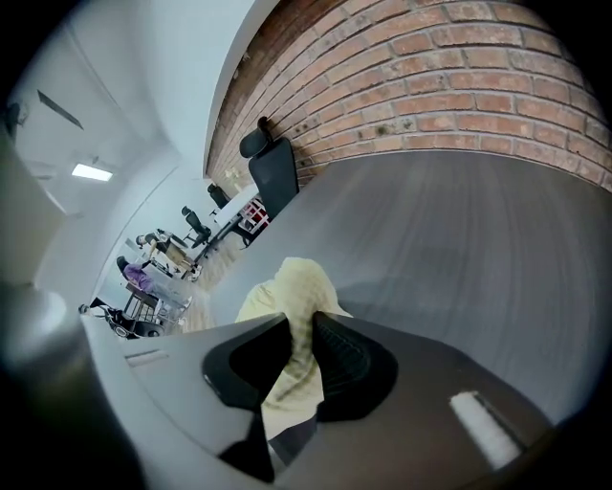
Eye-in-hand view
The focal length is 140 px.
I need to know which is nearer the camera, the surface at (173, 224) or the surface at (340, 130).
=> The surface at (340, 130).
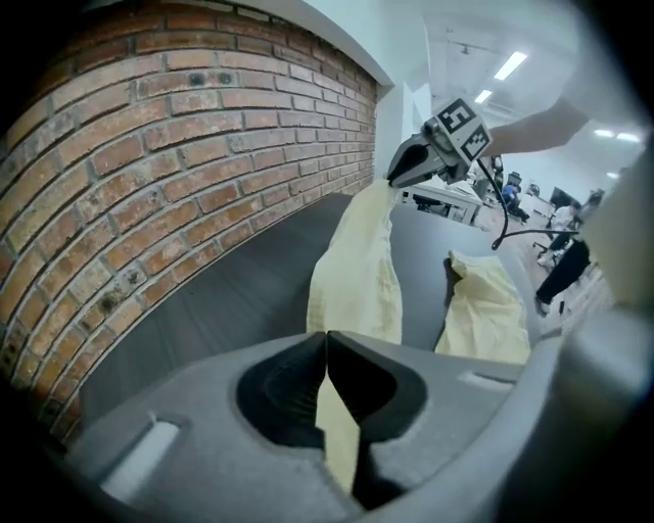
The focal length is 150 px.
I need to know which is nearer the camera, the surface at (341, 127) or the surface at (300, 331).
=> The surface at (300, 331).
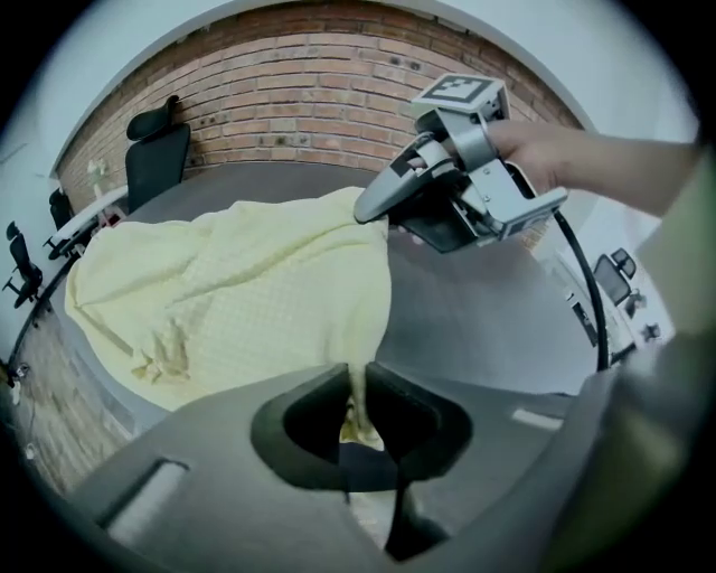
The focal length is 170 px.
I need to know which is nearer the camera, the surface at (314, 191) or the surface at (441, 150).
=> The surface at (441, 150).
